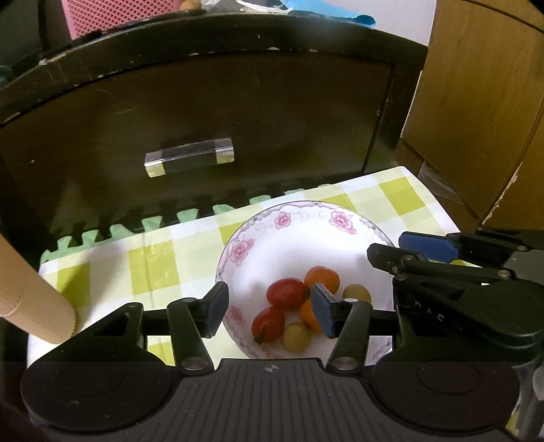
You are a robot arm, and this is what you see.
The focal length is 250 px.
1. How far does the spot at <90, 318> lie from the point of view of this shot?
0.210 meters.
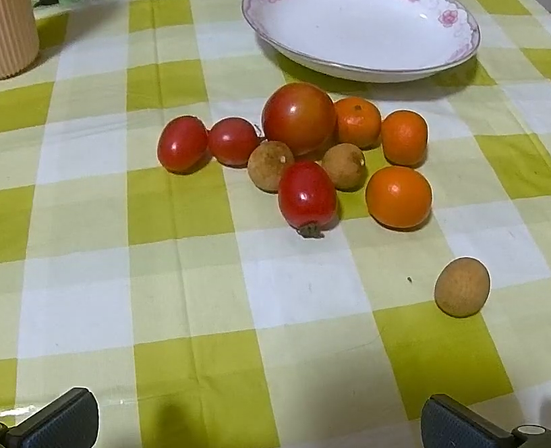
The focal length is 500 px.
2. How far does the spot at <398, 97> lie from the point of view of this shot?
0.343 meters.
